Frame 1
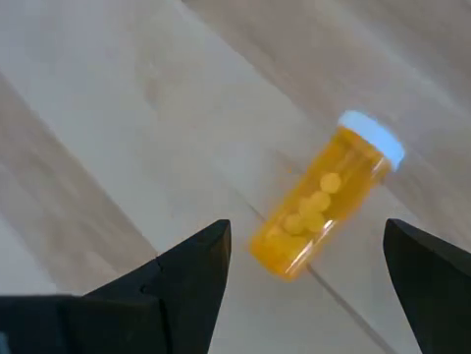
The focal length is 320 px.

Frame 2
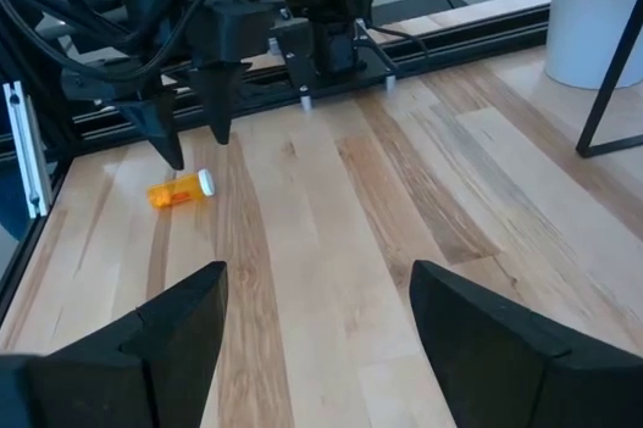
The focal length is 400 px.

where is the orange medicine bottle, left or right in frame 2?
left
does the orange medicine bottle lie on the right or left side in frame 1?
right
